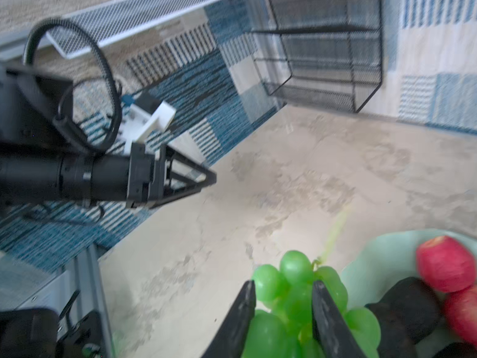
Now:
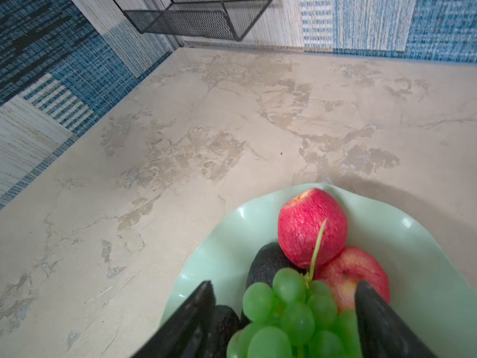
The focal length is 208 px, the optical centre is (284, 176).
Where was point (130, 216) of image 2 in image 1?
[265, 228]
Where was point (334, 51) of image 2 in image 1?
[426, 124]
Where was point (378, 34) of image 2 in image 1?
[473, 117]
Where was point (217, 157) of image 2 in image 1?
[331, 195]
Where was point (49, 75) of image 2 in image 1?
[205, 119]
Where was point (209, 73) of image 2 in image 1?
[315, 128]
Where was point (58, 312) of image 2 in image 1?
[218, 287]
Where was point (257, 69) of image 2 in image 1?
[358, 131]
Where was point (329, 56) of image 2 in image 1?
[423, 128]
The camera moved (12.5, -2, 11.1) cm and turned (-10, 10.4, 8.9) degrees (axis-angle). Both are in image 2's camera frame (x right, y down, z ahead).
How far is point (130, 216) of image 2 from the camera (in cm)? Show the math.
Match in image 1: (265, 228)
Lens distortion: small
Corrected for the turn = (265, 228) rotated by (10, -10.4, -8.9) degrees = (233, 197)
Parallax in x = 233 - 130 = 103 px
Pixels from centre = 233 - 284 = -51 px
Depth = (focal length * move right - pixels from centre * move ahead) / parallax = (208 * 12.5 - (-51) * 11.1) / 103 = (2600 - (-566.1)) / 103 = 3166.1 / 103 = 30.7 cm
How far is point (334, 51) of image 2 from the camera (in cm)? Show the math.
Match in image 1: (426, 124)
Lens distortion: small, but non-square pixels can throw off triangulation
Estimated depth ≈ 42.5 cm
